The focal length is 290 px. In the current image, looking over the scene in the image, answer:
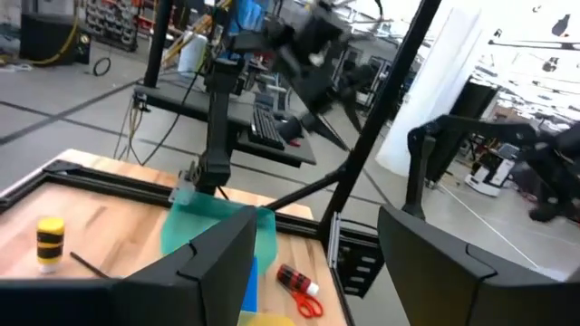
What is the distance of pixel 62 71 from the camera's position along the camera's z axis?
152.48 inches

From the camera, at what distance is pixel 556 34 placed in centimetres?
406.0

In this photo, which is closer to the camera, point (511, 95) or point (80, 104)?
point (80, 104)

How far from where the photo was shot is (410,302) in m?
0.083

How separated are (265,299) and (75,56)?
495.4 cm

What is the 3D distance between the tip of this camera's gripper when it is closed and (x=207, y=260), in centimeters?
5.3

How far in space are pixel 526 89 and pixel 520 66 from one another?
1.180 feet

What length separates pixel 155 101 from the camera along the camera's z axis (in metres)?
1.140

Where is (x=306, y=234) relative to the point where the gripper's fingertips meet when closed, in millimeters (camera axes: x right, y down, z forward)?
(32, 184, 756)

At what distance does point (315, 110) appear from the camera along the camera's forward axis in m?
0.493

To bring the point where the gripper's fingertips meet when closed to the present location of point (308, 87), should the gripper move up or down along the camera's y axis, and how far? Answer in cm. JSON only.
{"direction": "up", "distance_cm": 14.8}

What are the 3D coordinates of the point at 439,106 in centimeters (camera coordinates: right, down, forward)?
(208.8, -84.9, 416.3)

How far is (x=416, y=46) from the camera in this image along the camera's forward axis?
66.5 centimetres

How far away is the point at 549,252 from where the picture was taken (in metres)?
3.823

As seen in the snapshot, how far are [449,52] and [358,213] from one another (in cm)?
257.5

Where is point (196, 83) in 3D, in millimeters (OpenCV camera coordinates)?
(-470, -401, 1428)

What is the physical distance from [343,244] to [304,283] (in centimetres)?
27.4

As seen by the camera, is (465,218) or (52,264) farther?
(465,218)

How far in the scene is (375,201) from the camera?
11.463 ft

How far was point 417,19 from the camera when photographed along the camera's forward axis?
0.646 m

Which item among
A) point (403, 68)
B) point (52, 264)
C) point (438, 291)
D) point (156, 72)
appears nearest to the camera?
point (438, 291)

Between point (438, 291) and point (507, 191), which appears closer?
point (438, 291)

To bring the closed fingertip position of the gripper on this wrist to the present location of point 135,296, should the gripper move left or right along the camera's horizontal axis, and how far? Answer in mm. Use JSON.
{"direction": "left", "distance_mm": 30}

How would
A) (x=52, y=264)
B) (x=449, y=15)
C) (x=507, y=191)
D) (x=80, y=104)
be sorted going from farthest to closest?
(x=507, y=191), (x=449, y=15), (x=80, y=104), (x=52, y=264)

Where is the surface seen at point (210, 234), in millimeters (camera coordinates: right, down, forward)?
(-22, 19, 79)

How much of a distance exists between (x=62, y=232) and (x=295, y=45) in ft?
1.641

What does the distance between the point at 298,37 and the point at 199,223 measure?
51.3 cm
